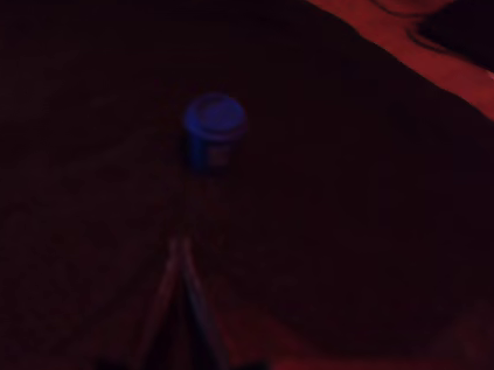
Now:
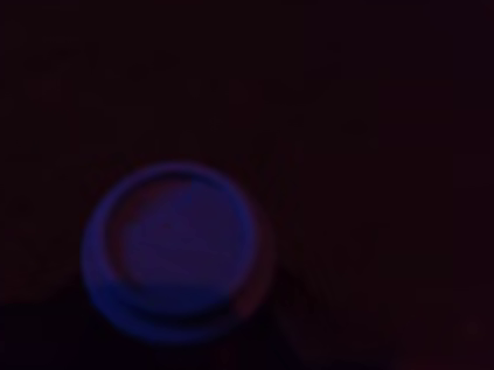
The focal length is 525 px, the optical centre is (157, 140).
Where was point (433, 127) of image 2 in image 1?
[328, 119]
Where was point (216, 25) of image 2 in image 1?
[230, 68]
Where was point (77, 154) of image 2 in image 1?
[167, 111]
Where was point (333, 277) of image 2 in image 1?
[271, 161]
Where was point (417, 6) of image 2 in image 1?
[334, 69]
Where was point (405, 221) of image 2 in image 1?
[306, 149]
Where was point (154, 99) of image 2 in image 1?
[200, 95]
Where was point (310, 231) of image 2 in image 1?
[263, 147]
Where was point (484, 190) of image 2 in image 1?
[346, 143]
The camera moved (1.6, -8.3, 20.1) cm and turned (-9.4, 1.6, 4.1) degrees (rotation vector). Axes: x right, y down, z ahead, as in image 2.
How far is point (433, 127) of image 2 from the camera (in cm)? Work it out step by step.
Same point in image 1: (328, 119)
Lens distortion: small
Corrected for the turn = (328, 119) rotated by (9.4, -1.6, -4.1) degrees = (310, 20)
Shift in x = 310 − 433 = -123 px
Pixels from centre = 310 − 157 = 153 px
Depth = (focal length × move right − pixels from centre × move ahead) / shift = (525 × 1.6 − 153 × 20.1) / (-123) = (840 − 3075.3) / (-123) = -2235.3 / (-123) = 18.2 cm
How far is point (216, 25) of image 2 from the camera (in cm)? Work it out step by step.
Same point in image 1: (230, 68)
Lens distortion: small
Corrected for the turn = (230, 68) rotated by (9.4, -1.6, -4.1) degrees = (209, -27)
Shift in y = -27 − 25 = -52 px
Pixels from centre = -27 − 140 = -167 px
Depth = (focal length × move down − pixels from centre × move ahead) / shift = (525 × (-8.3) − (-167) × 20.1) / (-52) = (-4357.5 − (-3356.7)) / (-52) = -1000.8 / (-52) = 19.2 cm
